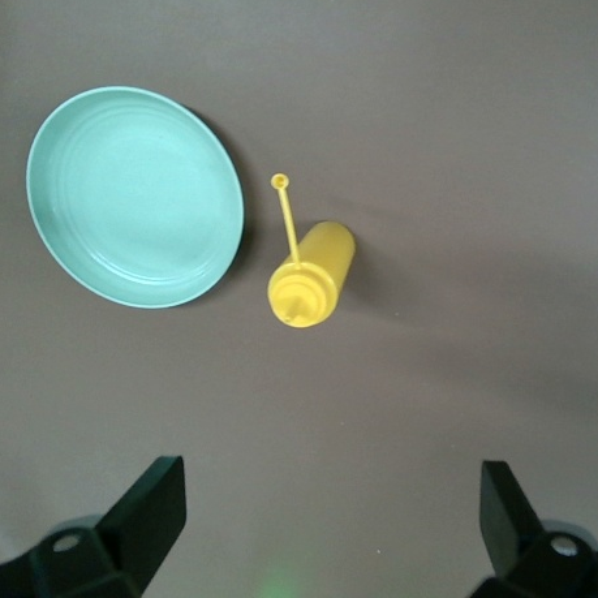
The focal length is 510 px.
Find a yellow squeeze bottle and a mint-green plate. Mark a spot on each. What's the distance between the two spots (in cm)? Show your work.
Yellow squeeze bottle: pixel (309, 276), depth ≈ 33.4 cm
Mint-green plate: pixel (133, 198), depth ≈ 47.0 cm
Gap in the image plane ≈ 19.7 cm
Depth gap = 47.0 - 33.4 = 13.6 cm
Total distance = √(gap in the image plane² + depth gap²) = √(19.7² + 13.6²) = 23.9 cm
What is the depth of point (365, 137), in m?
0.442
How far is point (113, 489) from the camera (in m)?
0.587
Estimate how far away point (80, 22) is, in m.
0.429
